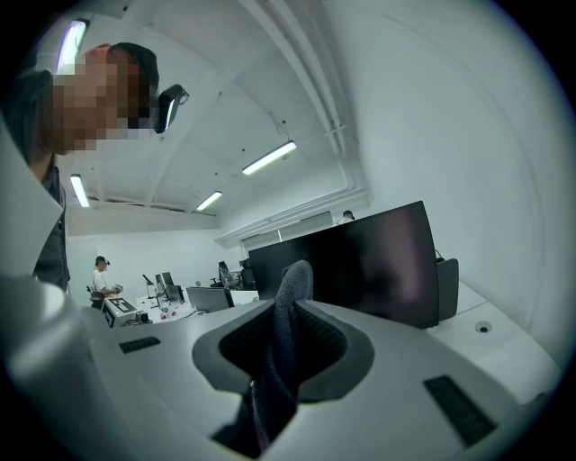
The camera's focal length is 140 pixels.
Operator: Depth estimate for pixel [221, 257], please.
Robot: Pixel [221, 257] sits about 4.82 m away.
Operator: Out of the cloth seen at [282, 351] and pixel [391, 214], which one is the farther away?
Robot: The farther one is pixel [391, 214].
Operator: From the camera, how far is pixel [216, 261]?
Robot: The depth is 4.59 m.
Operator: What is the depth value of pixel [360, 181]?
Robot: Estimated at 2.76 m.
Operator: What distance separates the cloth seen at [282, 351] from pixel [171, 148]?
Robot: approx 3.30 m
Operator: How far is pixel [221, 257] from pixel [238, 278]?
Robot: Just about 1.54 m.
